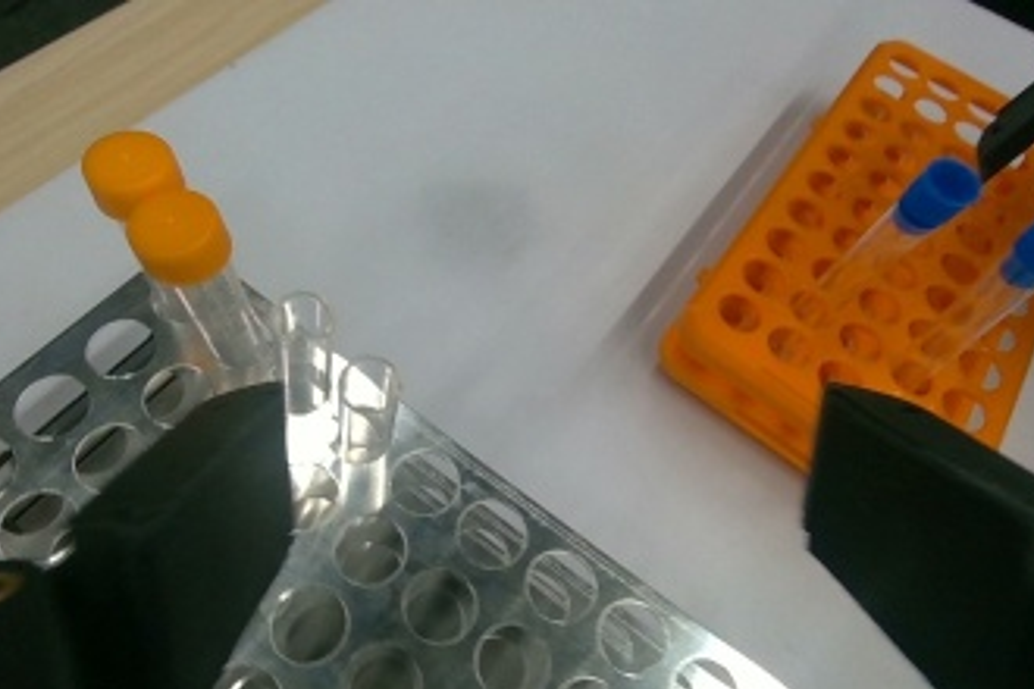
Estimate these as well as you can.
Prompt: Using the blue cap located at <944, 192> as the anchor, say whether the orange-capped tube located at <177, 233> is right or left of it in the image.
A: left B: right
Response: A

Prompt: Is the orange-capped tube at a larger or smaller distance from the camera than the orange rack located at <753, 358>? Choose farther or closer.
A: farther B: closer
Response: B

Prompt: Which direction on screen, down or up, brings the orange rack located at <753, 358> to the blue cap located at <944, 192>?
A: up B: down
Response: A

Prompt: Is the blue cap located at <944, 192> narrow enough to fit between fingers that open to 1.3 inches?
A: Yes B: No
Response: A

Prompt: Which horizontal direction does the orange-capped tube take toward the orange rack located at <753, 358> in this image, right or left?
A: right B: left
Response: A

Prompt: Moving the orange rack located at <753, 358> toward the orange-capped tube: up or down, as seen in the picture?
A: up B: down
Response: A

